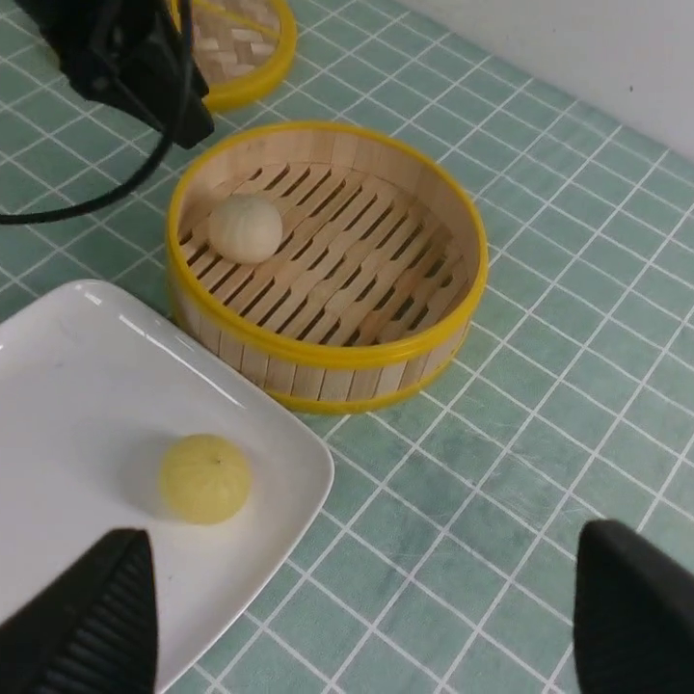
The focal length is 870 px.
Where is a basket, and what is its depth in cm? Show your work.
Pixel: (333, 321)
Edge pixels: (194, 163), (454, 353)
Span in the image = √((454 − 194)² + (353 − 163)²) = 322 px
Actual span ≈ 22.6 cm
Distance = focal length × actual span ÷ span in the image = 870 × 22.6 ÷ 322 = 61.1 cm
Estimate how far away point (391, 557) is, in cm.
53.2
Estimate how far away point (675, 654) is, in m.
0.088
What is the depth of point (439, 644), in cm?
50.3
